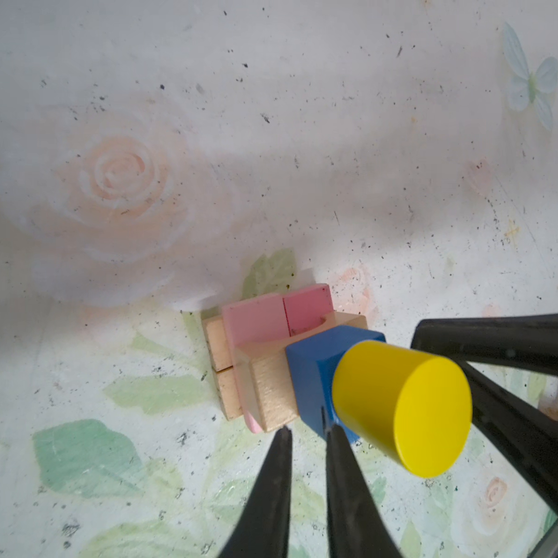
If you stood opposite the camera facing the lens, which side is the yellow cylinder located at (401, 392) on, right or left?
Left

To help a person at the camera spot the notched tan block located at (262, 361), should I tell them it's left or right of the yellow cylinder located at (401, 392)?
Left

